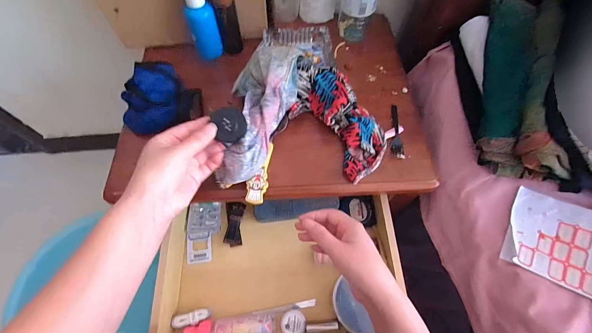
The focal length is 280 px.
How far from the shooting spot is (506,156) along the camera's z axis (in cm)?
40.4

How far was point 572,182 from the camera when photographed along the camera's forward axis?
0.405 meters

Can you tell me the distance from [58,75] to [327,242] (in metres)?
0.917

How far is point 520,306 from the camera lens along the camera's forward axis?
379 millimetres

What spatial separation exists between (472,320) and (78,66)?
1.110 m

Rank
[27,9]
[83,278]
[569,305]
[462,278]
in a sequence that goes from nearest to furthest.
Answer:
[83,278] < [569,305] < [462,278] < [27,9]

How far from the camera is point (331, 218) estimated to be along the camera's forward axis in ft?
1.169

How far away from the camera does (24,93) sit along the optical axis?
0.784 metres

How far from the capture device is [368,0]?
0.463m

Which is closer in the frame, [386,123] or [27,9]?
[386,123]

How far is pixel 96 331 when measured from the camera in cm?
25.2

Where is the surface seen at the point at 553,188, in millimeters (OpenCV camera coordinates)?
(408, 35, 426)

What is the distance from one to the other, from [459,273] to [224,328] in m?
0.391

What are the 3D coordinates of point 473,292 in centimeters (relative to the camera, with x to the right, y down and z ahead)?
(28.5, 20.2, 43.6)

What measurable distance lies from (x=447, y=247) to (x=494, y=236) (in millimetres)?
87

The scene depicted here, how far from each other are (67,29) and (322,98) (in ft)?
2.446

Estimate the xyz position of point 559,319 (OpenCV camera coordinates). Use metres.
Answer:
(0.346, 0.201, 0.354)

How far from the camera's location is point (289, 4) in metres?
0.550

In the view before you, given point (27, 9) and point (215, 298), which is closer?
point (215, 298)

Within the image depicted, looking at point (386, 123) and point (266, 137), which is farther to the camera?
point (386, 123)

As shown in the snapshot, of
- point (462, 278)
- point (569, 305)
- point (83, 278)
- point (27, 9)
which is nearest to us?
point (83, 278)

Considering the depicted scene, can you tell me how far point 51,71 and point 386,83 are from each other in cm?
89.3

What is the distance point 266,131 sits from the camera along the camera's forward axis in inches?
15.31
